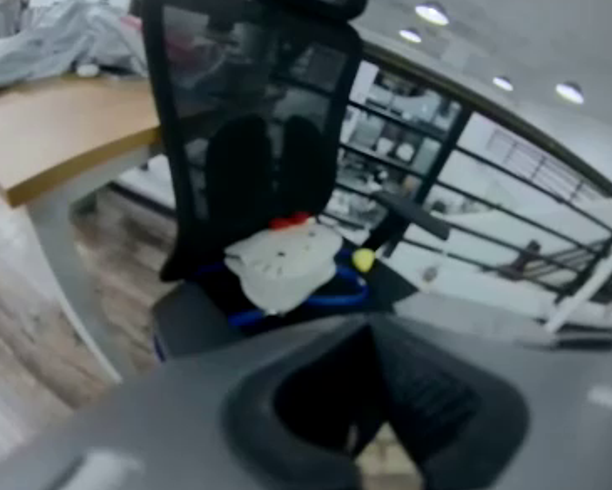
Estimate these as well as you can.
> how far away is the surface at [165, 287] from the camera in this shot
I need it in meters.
0.995
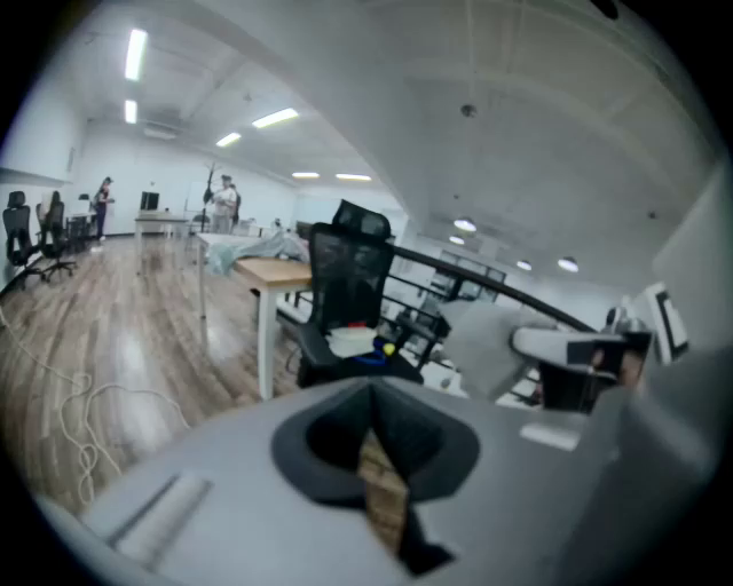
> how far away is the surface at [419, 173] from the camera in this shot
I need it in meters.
2.989
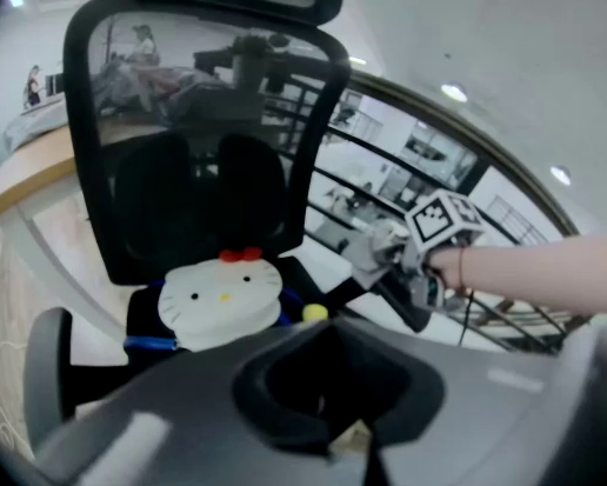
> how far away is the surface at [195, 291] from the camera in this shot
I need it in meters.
0.305
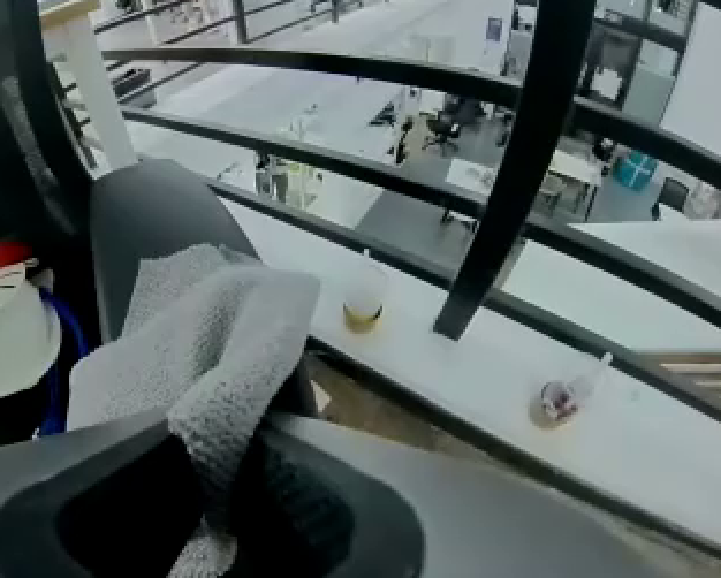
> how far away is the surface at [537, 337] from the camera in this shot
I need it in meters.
0.787
